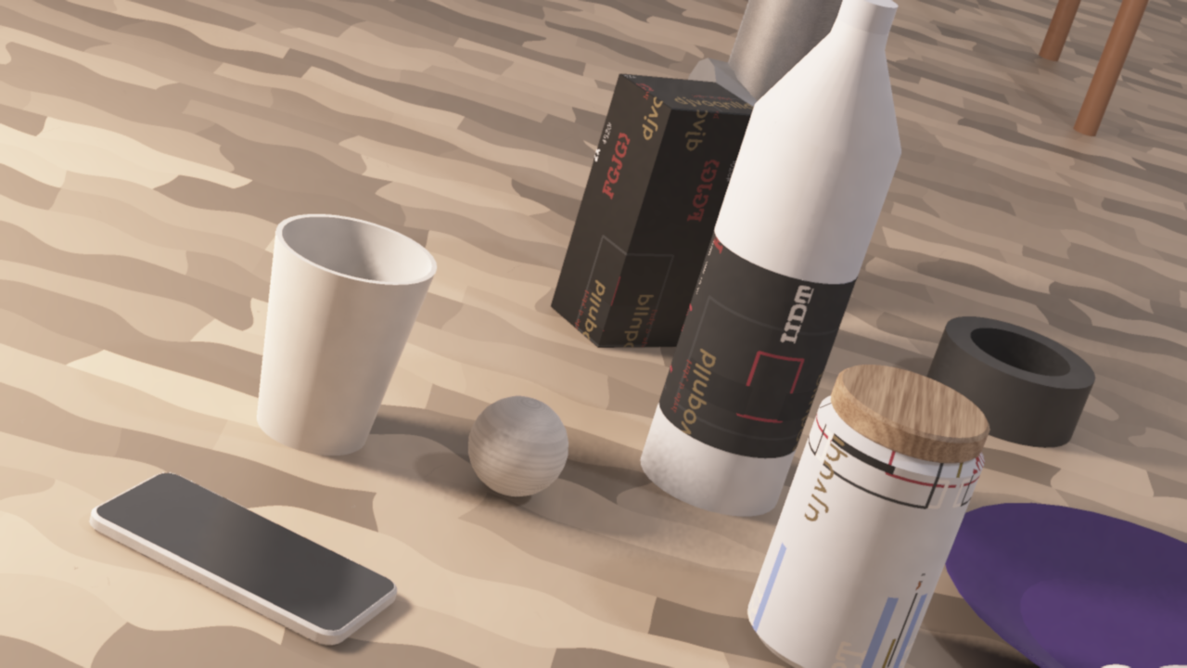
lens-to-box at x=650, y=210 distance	1.36 meters
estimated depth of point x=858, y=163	1.13 meters
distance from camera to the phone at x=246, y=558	1.00 meters
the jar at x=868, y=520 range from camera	1.03 meters
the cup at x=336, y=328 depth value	1.10 meters
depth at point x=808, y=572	1.05 meters
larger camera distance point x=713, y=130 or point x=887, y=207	point x=887, y=207
